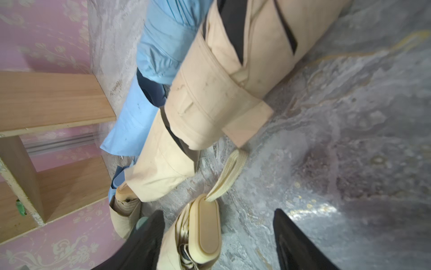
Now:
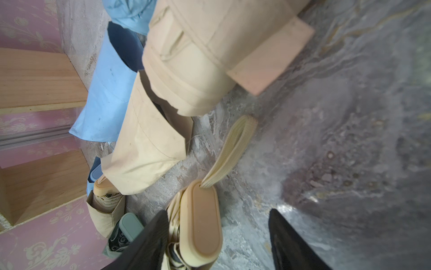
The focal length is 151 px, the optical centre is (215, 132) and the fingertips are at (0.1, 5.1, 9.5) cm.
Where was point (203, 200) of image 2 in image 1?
[208, 210]
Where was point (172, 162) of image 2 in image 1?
[183, 178]
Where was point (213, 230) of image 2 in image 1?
[214, 234]
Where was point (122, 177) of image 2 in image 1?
[142, 187]
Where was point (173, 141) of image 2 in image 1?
[184, 163]
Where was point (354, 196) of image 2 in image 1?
[314, 215]
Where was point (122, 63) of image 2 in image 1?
[147, 101]
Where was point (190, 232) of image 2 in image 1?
[197, 236]
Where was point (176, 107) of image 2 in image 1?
[187, 144]
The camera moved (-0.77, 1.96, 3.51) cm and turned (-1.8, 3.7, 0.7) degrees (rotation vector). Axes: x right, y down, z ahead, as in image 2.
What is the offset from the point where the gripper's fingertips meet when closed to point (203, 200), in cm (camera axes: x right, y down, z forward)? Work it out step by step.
In image 1: (208, 210)
Lens distortion: small
Without the rotation = (208, 210) rotated by (1.8, -3.7, -0.7) degrees = (199, 205)
Shift in y = 205 - 200 = 5 px, too small to triangulate
Depth by eye ≈ 12.0 cm
Right of the camera ≈ -0.9 cm
Down from the camera ≈ 5.0 cm
From the fingertips = (right, down, depth) - fingertips = (-0.9, 5.0, 12.0) - (0.1, 5.1, 9.5) = (-1.0, -0.1, 2.5) cm
Between the fingers? no
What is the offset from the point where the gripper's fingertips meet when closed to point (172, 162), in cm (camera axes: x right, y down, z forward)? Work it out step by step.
In image 1: (183, 178)
Lens distortion: small, but non-square pixels can throw off triangulation
Depth by eye ≈ 16.4 cm
Right of the camera ≈ -4.7 cm
Down from the camera ≈ 3.1 cm
From the fingertips = (right, down, depth) - fingertips = (-4.7, 3.1, 16.4) - (0.1, 5.1, 9.5) = (-4.8, -2.0, 6.9) cm
Between the fingers? no
